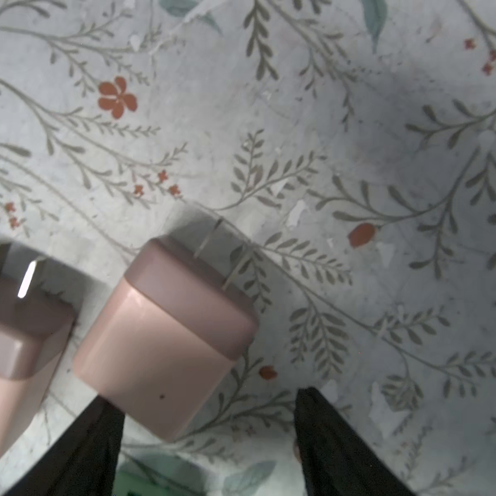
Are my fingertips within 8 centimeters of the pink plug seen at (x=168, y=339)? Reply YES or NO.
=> YES
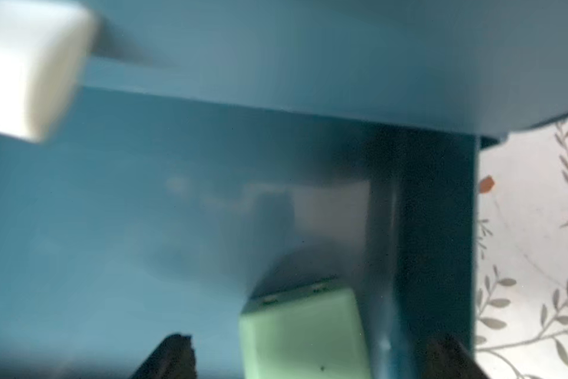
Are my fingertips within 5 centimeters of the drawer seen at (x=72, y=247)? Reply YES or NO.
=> NO
